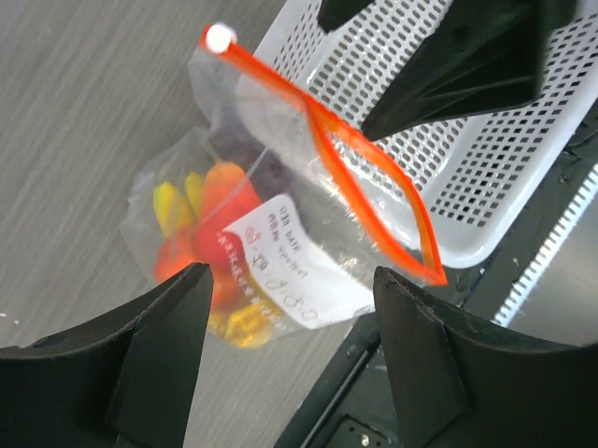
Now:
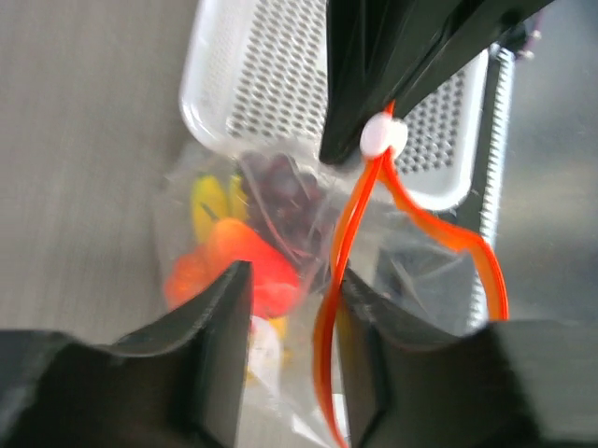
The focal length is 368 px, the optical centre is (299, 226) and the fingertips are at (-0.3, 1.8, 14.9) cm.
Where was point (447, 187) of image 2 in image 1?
[468, 247]
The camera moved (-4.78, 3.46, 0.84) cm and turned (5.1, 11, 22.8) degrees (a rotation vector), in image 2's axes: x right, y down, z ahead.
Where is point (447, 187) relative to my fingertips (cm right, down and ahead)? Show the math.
Same point in image 1: (468, 247)
Lens distortion: small
Without the rotation = (468, 247) rotated by (-5.1, -11, -22.8) degrees = (392, 227)
Disparity in x = 392 - 447 = -55 px
Pixels from centre = 392 - 299 = 93 px
Depth = (focal length * move right - pixels from centre * move ahead) / disparity = (368 * (-4.78) - 93 * 0.84) / (-55) = (-1759.04 - 78.12) / (-55) = -1837.16 / (-55) = 33.4 cm
Right of the camera = (x - centre x) * depth / focal length = (447 - 299) * 33.4 / 368 = 13.4 cm
Down from the camera = (y - centre y) * depth / focal length = (187 - 226) * 33.4 / 368 = -3.5 cm
From the fingertips = (right, down, depth) - fingertips = (13.4, -3.5, 33.4) - (-0.3, 1.8, 14.9) = (13.7, -5.3, 18.5) cm
Between the fingers? no
